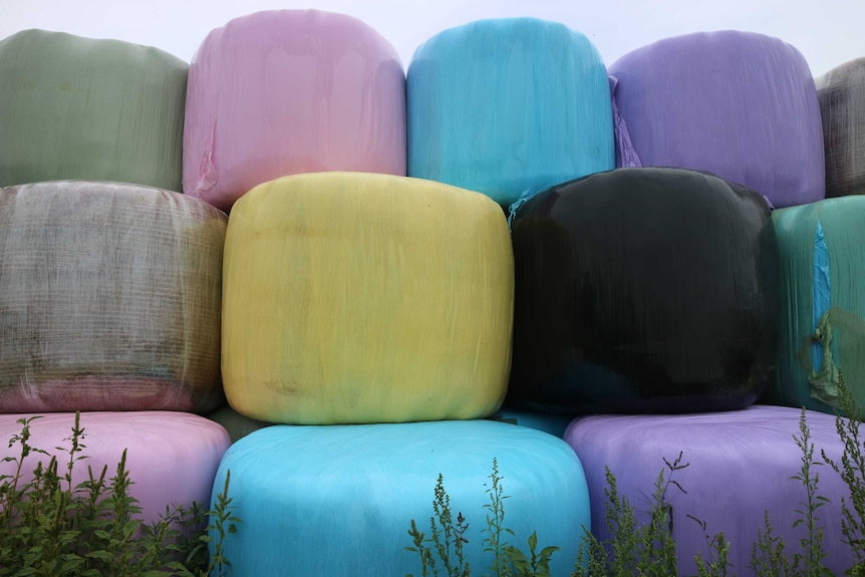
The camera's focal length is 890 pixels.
**how wide would u say the black wrapped bale at (642, 294) is
Answer in metres. Answer in JSON.**
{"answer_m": 1.3}

**I want to know how far the black wrapped bale at (642, 294) is from the camera. Answer in metres. Answer in JSON.**
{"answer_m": 4.4}

